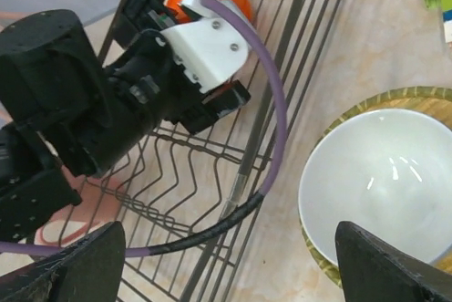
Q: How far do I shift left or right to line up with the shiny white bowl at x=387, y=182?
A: Around 0.123 m to the right.
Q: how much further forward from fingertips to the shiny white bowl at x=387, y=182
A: 0.120 m or so.
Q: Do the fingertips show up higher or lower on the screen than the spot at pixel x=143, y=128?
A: In the picture, the fingertips appear lower than the spot at pixel x=143, y=128.
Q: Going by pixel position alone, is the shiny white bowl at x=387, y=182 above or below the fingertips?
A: The shiny white bowl at x=387, y=182 appears above the fingertips in the picture.
